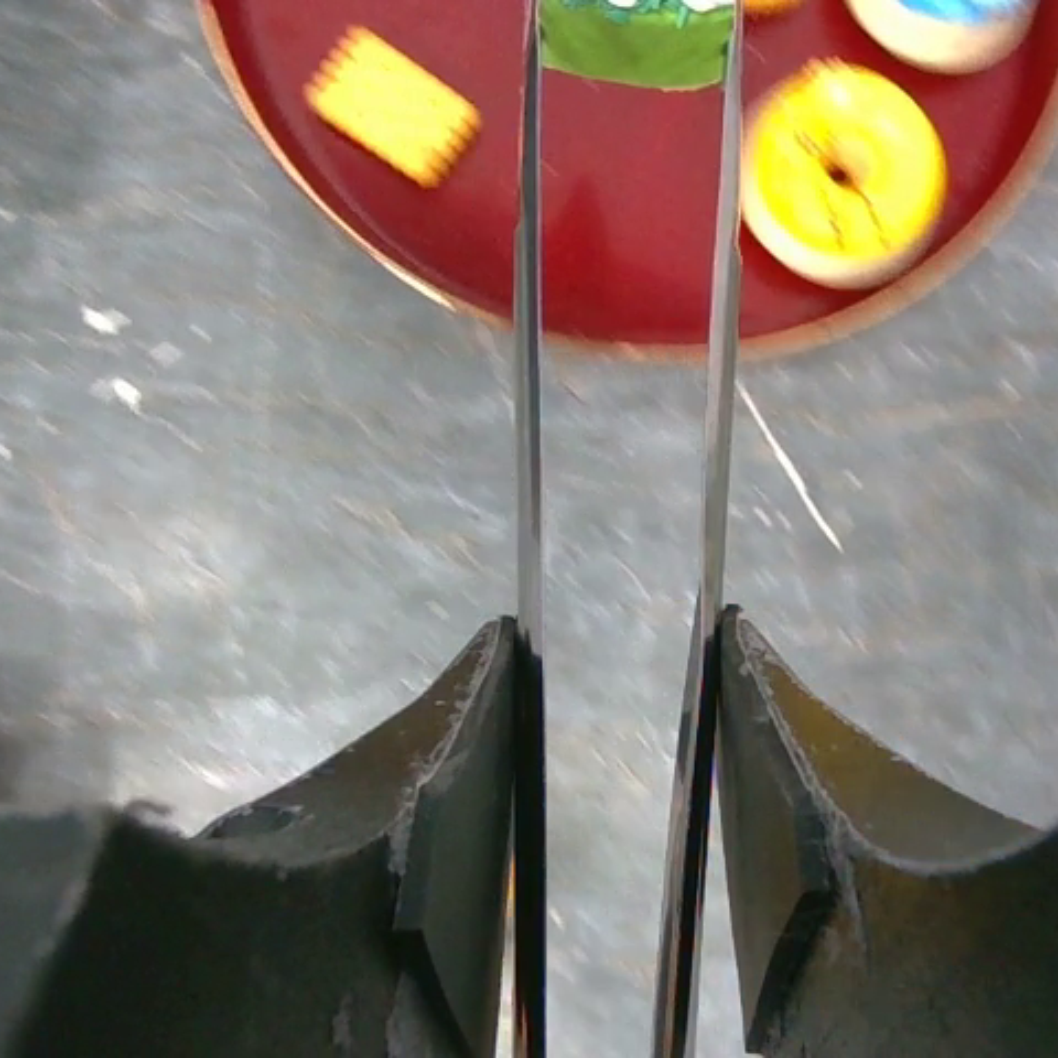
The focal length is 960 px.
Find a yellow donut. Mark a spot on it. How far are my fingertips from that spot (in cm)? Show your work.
Where the fingertips would meet: pixel (619, 639), depth ≈ 15.0 cm
Yellow donut: pixel (845, 155), depth ≈ 31.0 cm
Forward = object depth − fingertip depth = 31.0 − 15.0 = 16.0 cm
Right of the fingertips ≈ 7.2 cm
Down from the fingertips ≈ -14.0 cm
Total distance = √(forward² + right² + down²) = √(16.0² + 7.2² + (-14.0)²) = 22.4 cm
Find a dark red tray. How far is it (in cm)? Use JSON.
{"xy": [631, 137], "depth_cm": 32.8}
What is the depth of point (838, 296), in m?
0.328
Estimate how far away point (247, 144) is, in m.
0.316
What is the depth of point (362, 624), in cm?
31.2
